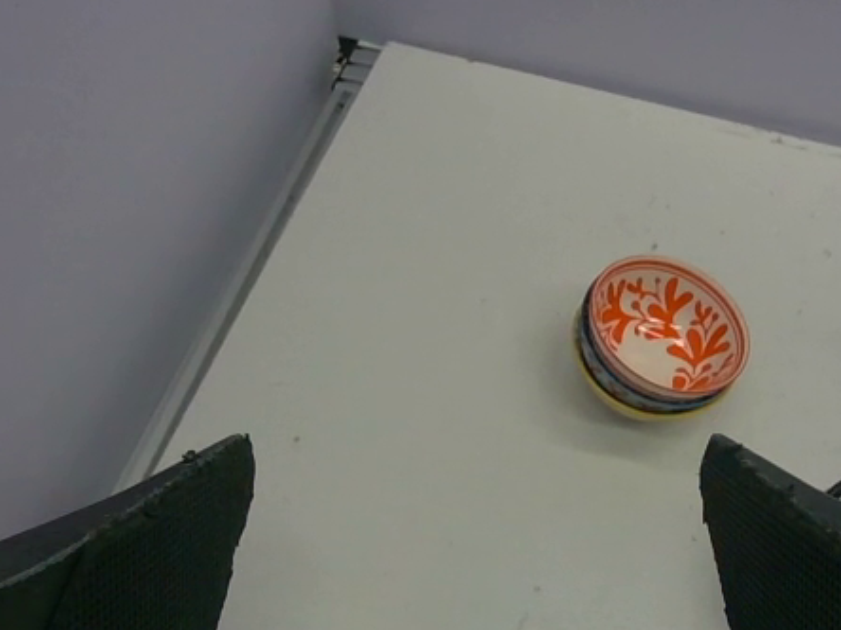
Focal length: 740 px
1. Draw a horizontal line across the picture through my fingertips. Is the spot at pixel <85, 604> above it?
No.
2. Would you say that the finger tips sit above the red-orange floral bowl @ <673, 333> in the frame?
No.
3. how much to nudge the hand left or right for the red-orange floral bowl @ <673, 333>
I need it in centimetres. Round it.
Roughly 13 centimetres to the right for the red-orange floral bowl @ <673, 333>.
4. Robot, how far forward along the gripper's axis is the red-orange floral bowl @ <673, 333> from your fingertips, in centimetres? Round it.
About 30 centimetres, forward only.
